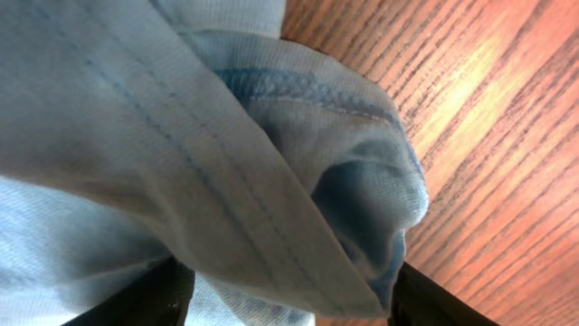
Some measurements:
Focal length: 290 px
Question: Guess how far the spot at (560,62) is from the lens. [cm] Roughly is fine. Say it as you would aloud.
Answer: seven centimetres

Question: Guess how far the spot at (444,59) is from the lens. [cm] Roughly is fine. Say it as you would aloud.
Answer: seven centimetres

Question: Guess how far the spot at (441,170) is from the lens. [cm] Roughly is fine. Say it as you would aloud.
Answer: eight centimetres

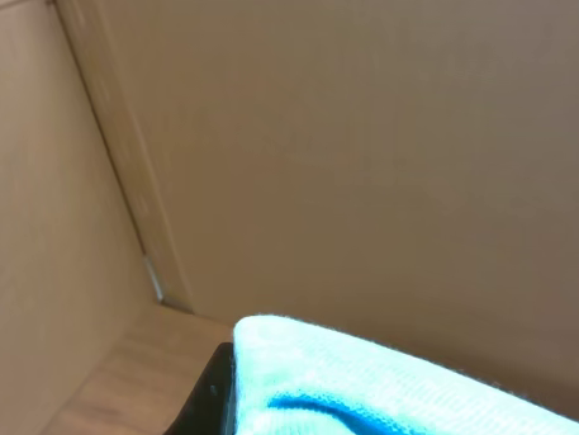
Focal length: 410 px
Question: Guess how far the spot at (558,268) is from the lens. [cm] Roughly is fine. Say it as you would aloud.
Answer: fifty-four centimetres

Question: Guess how far the spot at (47,42) is from the lens. [cm] Roughly is fine. Say it as you would aloud.
Answer: fifty-four centimetres

Question: Guess how far the spot at (170,266) is from the lens. [cm] Roughly is fine. Say it as you would aloud.
Answer: eighty-one centimetres

